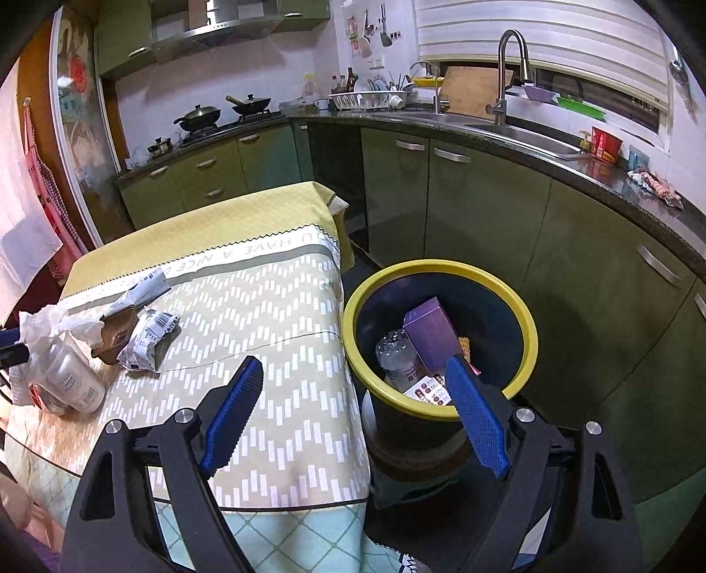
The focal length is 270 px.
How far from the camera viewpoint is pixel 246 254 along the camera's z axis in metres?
0.358

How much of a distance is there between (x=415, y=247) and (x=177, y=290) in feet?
2.950

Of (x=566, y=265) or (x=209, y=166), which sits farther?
(x=209, y=166)

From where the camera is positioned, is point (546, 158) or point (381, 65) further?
point (381, 65)

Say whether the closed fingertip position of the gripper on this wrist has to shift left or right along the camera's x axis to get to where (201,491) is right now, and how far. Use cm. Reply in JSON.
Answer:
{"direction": "left", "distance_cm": 3.5}

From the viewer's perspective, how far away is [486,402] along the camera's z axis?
7.8 cm

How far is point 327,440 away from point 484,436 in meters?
0.127

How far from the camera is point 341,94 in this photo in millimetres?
1365

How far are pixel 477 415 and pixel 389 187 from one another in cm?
105.0

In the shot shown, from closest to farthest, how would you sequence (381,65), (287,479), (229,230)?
(287,479) < (229,230) < (381,65)

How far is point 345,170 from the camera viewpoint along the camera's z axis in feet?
4.185

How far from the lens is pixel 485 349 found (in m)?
0.370

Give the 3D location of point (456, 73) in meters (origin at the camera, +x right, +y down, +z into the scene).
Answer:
(0.549, -1.108, 0.974)

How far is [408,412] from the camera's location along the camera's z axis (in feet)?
0.745

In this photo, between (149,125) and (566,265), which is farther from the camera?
(149,125)

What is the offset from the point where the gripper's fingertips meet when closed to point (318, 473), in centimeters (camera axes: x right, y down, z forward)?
(-2.2, 8.4, 2.1)

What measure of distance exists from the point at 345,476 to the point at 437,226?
33.79 inches

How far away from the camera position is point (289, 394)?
199 mm

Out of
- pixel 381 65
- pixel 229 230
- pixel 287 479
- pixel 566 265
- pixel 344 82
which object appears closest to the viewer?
pixel 287 479

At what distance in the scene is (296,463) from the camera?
0.513 ft

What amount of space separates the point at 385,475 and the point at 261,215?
55.7 cm

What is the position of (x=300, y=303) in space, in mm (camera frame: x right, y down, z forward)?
(-50, 13, 275)

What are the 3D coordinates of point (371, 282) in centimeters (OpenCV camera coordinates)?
(2.9, -1.1, 35.7)

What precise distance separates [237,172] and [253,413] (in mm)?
1836

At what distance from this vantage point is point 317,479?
147 millimetres

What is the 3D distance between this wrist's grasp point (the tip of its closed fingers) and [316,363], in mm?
97

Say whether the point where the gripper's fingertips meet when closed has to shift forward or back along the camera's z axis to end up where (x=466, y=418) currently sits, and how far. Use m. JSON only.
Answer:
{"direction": "back", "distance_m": 0.043}
